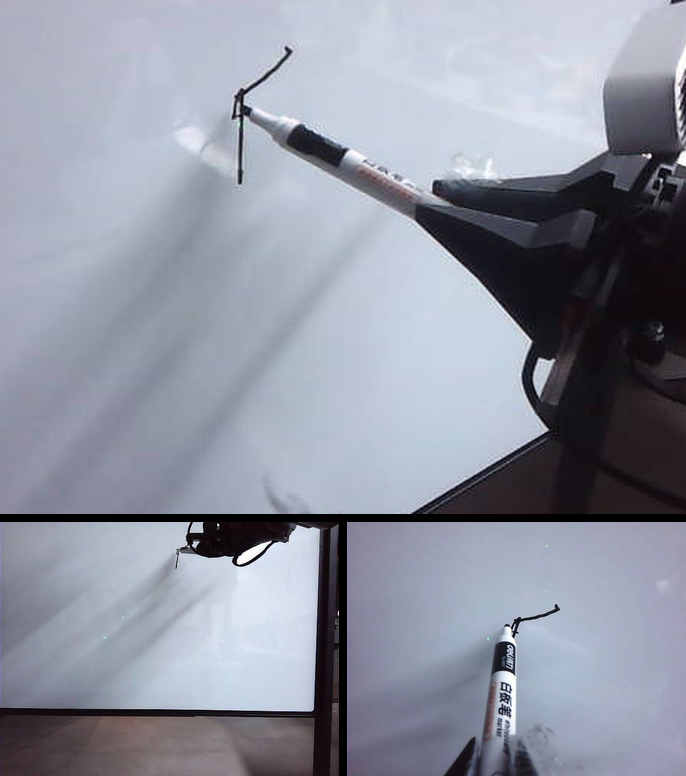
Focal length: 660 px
Input: Identify the one closer to the camera: the spot at 278,359 or the spot at 472,312.
A. the spot at 278,359 B. the spot at 472,312
Output: A
Input: Tell me how far into the scene the spot at 103,498 sits, measured from the camera.
A. 20.9 cm B. 77.4 cm C. 40.2 cm
Output: C
Input: From this vantage point, how far off is the spot at 475,103?
A. 20.0 cm B. 43.0 cm C. 9.3 cm D. 92.1 cm
Output: B
Input: What distance is the spot at 355,396 from the camera at?
A. 75.4 cm B. 116.6 cm C. 180.3 cm D. 48.8 cm
Output: D
Input: Tell me the distance from the viewpoint to the spot at 166,121.
A. 32.5 cm B. 16.5 cm
Output: A
Input: Measure the straight-line distance from the spot at 103,498 to the spot at 278,359.
A. 13.0 cm B. 6.6 cm
Output: A
